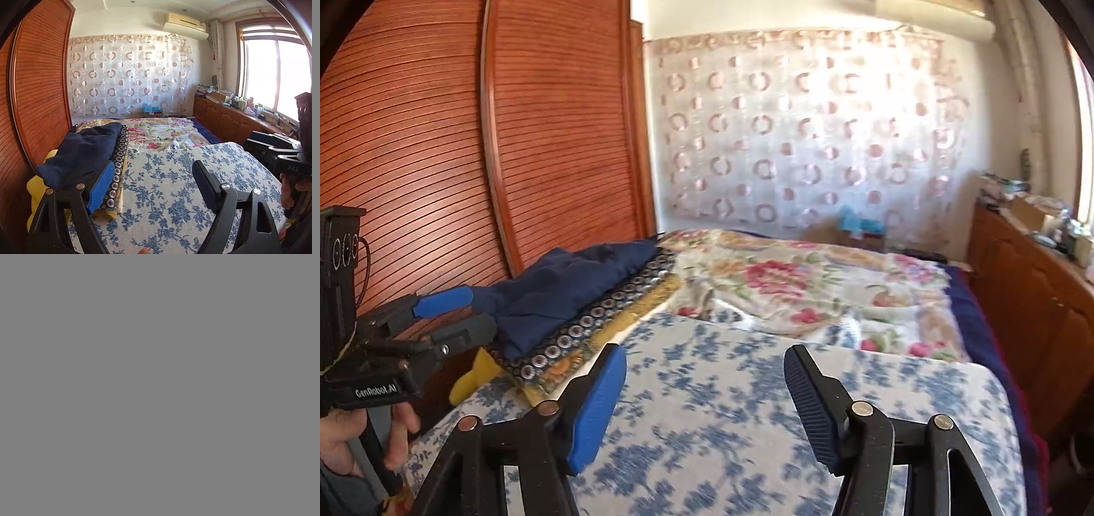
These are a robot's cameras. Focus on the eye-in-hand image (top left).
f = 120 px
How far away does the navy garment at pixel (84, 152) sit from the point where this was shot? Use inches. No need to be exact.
roughly 9 in
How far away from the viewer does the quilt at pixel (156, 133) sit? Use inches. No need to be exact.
roughly 44 in
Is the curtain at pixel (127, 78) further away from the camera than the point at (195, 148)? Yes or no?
yes
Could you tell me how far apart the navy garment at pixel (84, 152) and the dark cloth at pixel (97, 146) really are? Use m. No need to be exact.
roughly 0.03 m
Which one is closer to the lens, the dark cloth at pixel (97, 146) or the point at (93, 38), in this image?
the dark cloth at pixel (97, 146)
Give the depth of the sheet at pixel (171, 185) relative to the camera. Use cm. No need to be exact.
roughly 29 cm
